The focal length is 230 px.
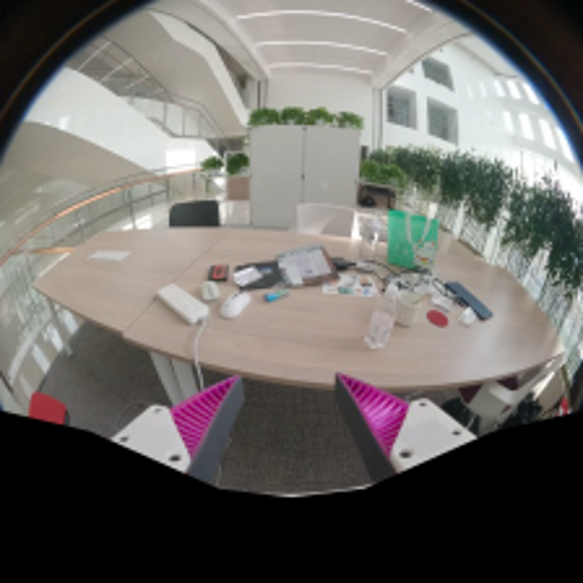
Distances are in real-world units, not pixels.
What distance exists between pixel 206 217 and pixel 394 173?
2.582m

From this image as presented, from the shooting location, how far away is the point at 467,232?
2537 millimetres

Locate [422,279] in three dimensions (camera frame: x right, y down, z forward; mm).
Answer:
(555, -45, 858)

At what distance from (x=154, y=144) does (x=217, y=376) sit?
415.3 cm

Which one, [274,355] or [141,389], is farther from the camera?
[141,389]

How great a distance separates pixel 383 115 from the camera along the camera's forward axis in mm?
4767

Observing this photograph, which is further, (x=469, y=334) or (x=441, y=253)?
(x=441, y=253)

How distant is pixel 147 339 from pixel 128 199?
144.28 inches

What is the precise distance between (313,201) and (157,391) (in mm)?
2929

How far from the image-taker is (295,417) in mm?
1264

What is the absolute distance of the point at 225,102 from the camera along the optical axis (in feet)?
14.570

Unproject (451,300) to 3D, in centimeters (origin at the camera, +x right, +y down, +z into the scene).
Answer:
(63.6, 4.2, 74.8)

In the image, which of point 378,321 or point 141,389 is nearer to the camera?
point 378,321

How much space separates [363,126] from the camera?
98.43 inches

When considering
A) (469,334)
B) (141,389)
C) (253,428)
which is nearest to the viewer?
(469,334)

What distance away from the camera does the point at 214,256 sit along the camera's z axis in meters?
1.012

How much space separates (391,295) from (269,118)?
125.51 inches

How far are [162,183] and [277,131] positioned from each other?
8.389 ft

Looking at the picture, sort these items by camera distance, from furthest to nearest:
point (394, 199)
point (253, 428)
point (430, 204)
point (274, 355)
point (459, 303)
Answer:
point (430, 204) > point (394, 199) > point (253, 428) > point (459, 303) > point (274, 355)

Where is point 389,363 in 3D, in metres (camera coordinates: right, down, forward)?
(0.242, 0.183, 0.516)

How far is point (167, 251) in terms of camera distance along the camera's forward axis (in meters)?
1.067

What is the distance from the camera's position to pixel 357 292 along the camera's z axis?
0.793 m

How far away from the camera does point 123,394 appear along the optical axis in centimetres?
121.0
